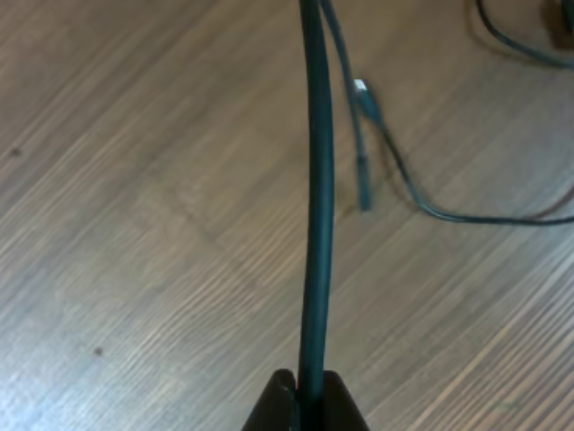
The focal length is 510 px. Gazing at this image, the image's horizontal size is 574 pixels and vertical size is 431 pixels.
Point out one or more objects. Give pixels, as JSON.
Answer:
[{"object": "cable", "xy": [313, 164]}]

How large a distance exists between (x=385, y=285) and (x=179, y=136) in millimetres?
153

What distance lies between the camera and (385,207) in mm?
303

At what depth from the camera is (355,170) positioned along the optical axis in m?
0.302

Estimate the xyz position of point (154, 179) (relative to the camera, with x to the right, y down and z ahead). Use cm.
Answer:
(-7.9, -2.2, 30.5)

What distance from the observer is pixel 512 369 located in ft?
1.004

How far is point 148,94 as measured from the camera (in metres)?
0.303

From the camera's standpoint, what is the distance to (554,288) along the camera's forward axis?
0.303 m

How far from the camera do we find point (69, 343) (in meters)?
0.310

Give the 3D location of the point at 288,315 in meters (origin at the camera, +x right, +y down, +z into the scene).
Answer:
(0.001, 0.060, 0.307)

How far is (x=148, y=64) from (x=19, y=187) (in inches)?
4.20

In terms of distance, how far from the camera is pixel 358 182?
30.3 cm

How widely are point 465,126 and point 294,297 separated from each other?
0.480 ft

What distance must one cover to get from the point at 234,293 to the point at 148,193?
7.9cm

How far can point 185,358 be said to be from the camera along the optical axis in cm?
30.9
